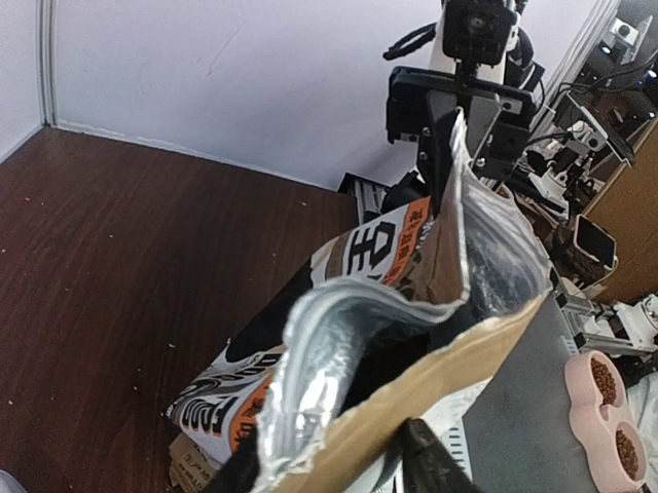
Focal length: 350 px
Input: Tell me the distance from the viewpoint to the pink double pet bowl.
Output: That's 42.0 centimetres.
